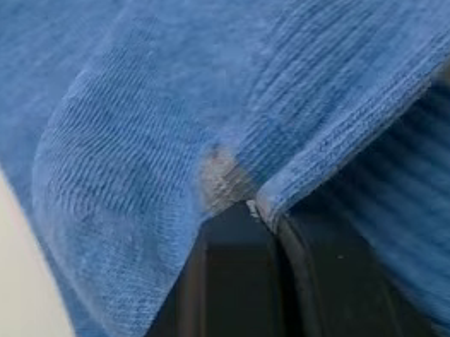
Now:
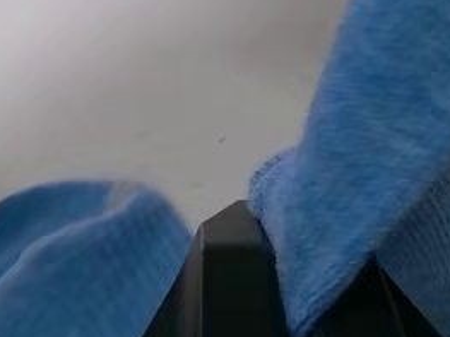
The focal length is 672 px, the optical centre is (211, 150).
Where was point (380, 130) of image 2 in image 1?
moved
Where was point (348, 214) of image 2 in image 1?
moved
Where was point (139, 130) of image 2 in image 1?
out of view
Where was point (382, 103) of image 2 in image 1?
moved
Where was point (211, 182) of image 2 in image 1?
out of view
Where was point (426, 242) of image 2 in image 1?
on the gripper
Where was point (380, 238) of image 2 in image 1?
on the gripper
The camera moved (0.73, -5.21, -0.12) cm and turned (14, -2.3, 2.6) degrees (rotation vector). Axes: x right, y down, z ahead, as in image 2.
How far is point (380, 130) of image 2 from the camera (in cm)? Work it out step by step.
Match in image 1: it moved, so can't triangulate
Estimated depth ≈ 6.5 cm
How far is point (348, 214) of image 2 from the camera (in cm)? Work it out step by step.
Match in image 1: it moved, so can't triangulate
Estimated depth ≈ 6.6 cm
